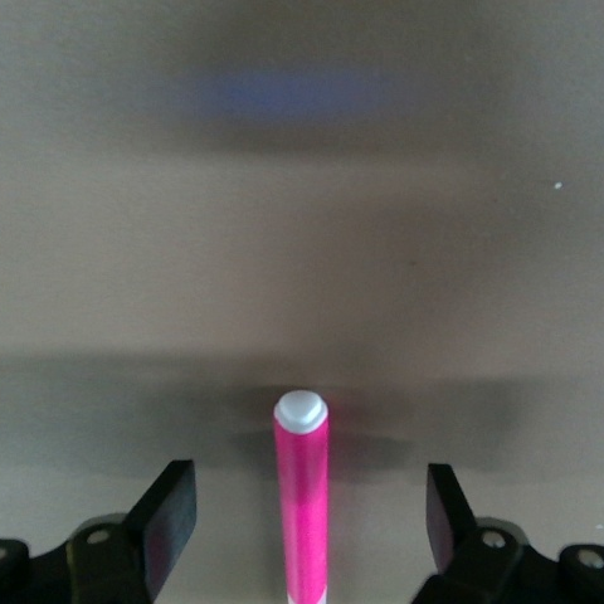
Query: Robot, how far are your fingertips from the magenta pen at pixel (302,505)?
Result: Around 0.01 m to the magenta pen at pixel (302,505).
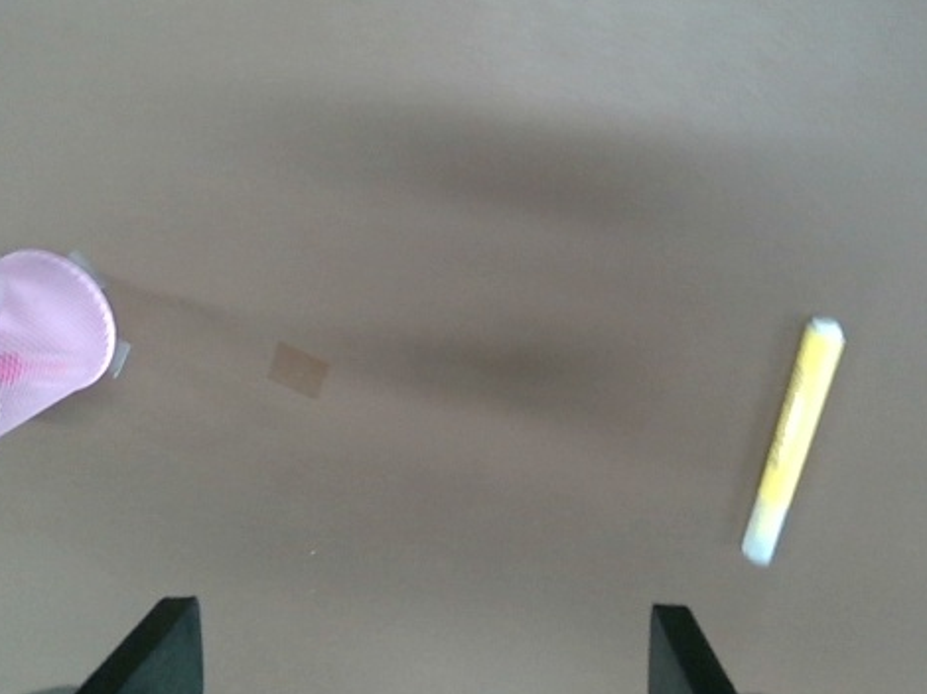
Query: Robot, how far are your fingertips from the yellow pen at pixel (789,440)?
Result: Around 0.27 m to the yellow pen at pixel (789,440).
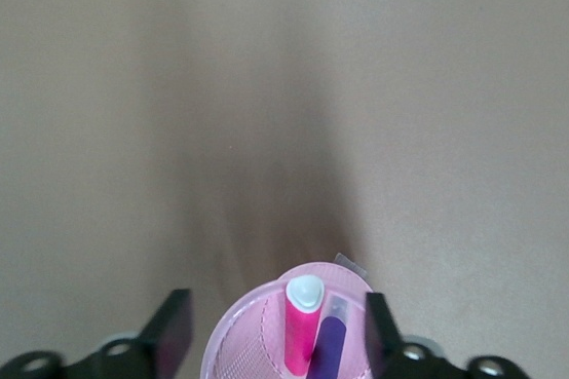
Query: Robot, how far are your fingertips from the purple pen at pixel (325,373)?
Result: Around 0.05 m to the purple pen at pixel (325,373).
